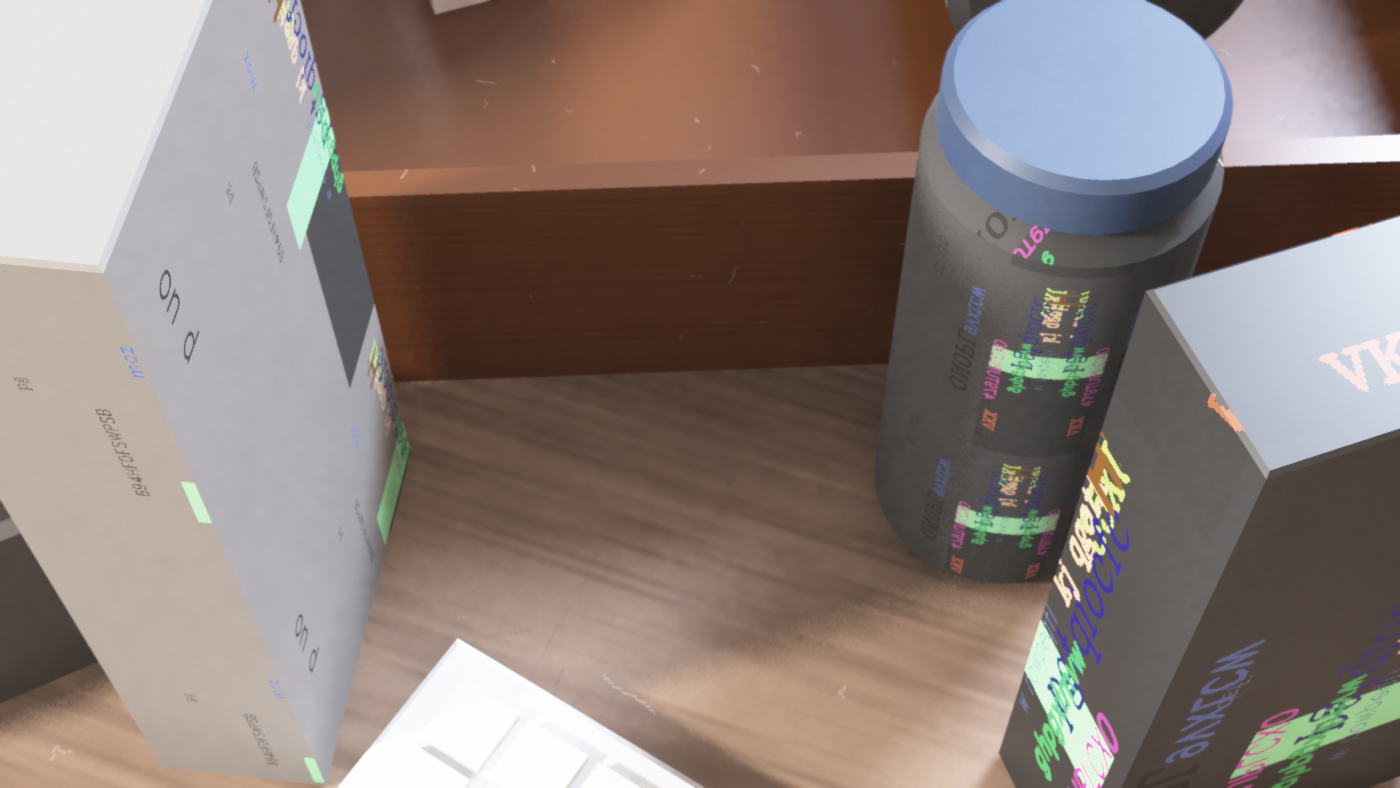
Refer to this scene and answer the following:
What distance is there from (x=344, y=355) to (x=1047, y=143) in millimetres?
161

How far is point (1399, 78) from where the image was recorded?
0.546 metres

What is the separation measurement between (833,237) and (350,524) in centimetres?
13.6

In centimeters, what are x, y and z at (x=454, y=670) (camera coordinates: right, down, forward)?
(-5.7, 6.4, 42.1)

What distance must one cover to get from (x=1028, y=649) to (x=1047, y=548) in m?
0.027

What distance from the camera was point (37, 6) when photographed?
296 millimetres

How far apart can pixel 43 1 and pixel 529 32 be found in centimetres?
27.2

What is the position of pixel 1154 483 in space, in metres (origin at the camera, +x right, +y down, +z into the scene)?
(0.075, 0.015, 0.297)

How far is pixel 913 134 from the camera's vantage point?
533 mm

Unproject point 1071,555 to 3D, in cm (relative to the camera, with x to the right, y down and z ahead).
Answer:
(7.0, 3.1, 34.2)

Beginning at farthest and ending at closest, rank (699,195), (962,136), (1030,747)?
(699,195), (1030,747), (962,136)

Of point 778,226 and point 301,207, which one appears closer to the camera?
point 301,207

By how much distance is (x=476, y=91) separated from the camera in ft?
1.785

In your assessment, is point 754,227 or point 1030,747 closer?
point 1030,747

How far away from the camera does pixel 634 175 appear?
42.8 centimetres

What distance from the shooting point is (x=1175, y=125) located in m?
0.337

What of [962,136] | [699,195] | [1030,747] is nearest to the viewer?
[962,136]

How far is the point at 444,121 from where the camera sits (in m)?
0.537

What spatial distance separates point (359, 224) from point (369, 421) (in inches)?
1.88

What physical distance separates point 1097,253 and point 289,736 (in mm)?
202

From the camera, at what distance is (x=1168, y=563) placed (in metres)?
0.301

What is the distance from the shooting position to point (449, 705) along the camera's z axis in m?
0.412
